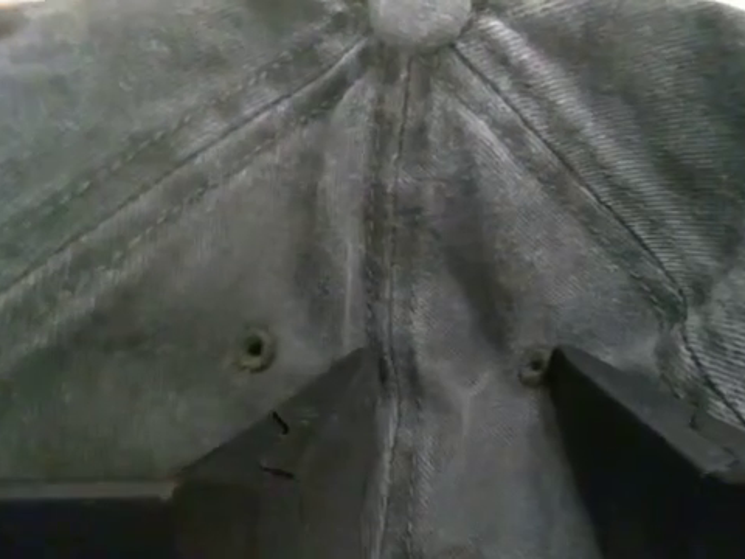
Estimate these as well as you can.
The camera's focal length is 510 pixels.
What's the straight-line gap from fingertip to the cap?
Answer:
6.2 centimetres.
